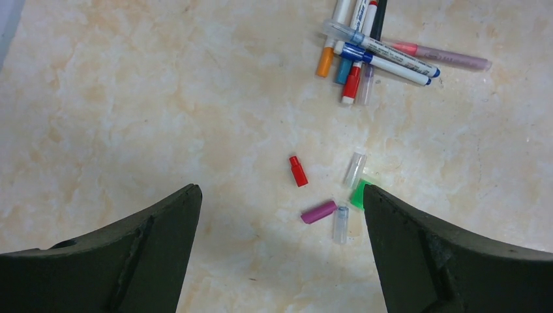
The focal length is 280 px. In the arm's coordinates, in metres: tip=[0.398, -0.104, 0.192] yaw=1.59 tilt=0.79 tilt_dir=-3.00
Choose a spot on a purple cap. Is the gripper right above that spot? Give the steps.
Purple cap: at (323, 210)
Spot straight below the gripper: (299, 161)
Error right in the picture ≈ 0.029 m
Error up in the picture ≈ -0.056 m
Picture right, in the arm's axes = (cos(yaw), sin(yaw)) = (cos(1.59), sin(1.59)) = (-0.019, 1.000)
Picture up, in the arm's axes = (-sin(yaw), cos(yaw)) = (-1.000, -0.019)
Move = error right * picture right + error up * picture up = 0.029 * (-0.019, 1.000) + (-0.056) * (-1.000, -0.019) = (0.055, 0.030) m
Goal = tip + move = (0.398, -0.104) + (0.055, 0.030) = (0.453, -0.074) m
Distance to move = sqrt(0.055^2 + 0.030^2) = 0.063 m
Lined up (within 0.02 m)? 0.063 >= 0.02, so no
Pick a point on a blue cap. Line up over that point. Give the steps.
Blue cap: at (346, 63)
Spot straight below the gripper: (299, 161)
Error right in the picture ≈ 0.050 m
Error up in the picture ≈ 0.106 m
Picture right, in the arm's axes = (cos(yaw), sin(yaw)) = (cos(1.59), sin(1.59)) = (-0.019, 1.000)
Picture up, in the arm's axes = (-sin(yaw), cos(yaw)) = (-1.000, -0.019)
Move = error right * picture right + error up * picture up = 0.050 * (-0.019, 1.000) + 0.106 * (-1.000, -0.019) = (-0.107, 0.048) m
Goal = tip + move = (0.398, -0.104) + (-0.107, 0.048) = (0.291, -0.056) m
Distance to move = sqrt((-0.107)^2 + 0.048^2) = 0.117 m
Lined up already (within 0.02 m)? 0.117 >= 0.02, so no
